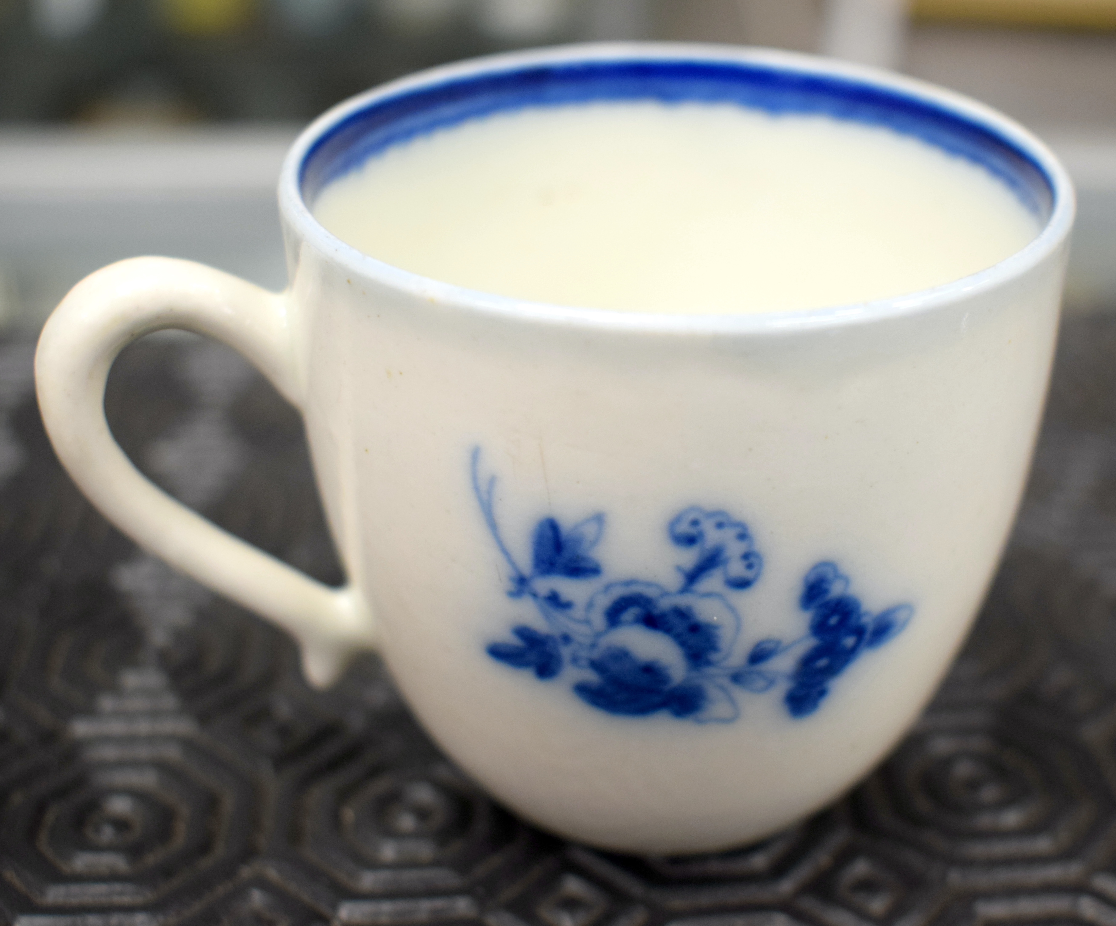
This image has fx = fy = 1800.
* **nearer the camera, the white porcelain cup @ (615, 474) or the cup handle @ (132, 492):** the white porcelain cup
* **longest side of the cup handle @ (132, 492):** 4.4 centimetres
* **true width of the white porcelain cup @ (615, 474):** 8.7 centimetres
